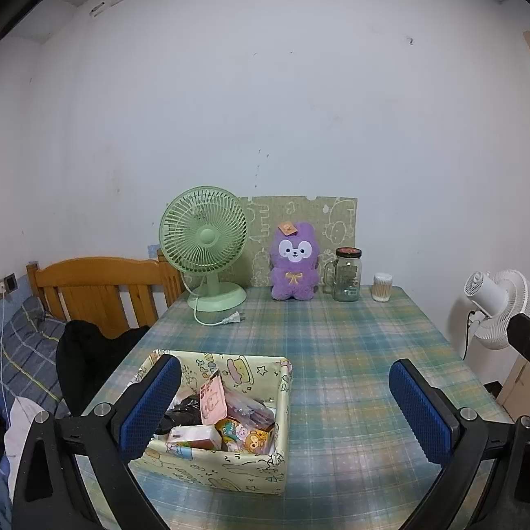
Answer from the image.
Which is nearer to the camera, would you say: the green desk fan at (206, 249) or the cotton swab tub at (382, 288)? The green desk fan
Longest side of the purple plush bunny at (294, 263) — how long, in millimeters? About 223 millimeters
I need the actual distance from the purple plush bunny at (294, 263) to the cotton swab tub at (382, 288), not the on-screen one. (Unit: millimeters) About 256 millimeters
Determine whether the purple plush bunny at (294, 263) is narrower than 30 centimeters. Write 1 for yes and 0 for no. 1
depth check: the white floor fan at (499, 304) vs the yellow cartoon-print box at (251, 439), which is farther The white floor fan
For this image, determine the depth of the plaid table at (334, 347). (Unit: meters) About 0.494 meters
